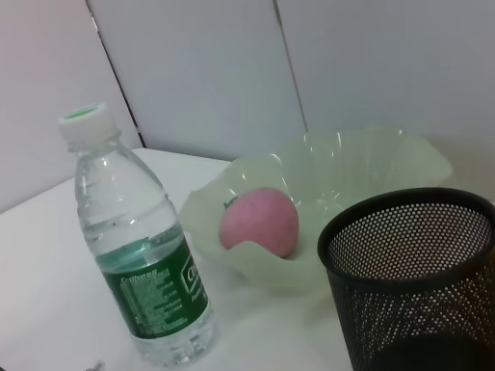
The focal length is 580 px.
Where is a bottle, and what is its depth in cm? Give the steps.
Position in the image: (133, 235)
Edges: (75, 112), (194, 357)
Apparent span = sqrt((194 - 75)^2 + (357 - 112)^2) = 272 px
Physical span: about 17.7 cm
Distance = focal length * physical span / apparent span = 580 * 17.7 / 272 = 37.7 cm
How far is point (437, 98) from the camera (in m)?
0.460
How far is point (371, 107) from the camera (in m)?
0.516
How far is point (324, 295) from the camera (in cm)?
42.4
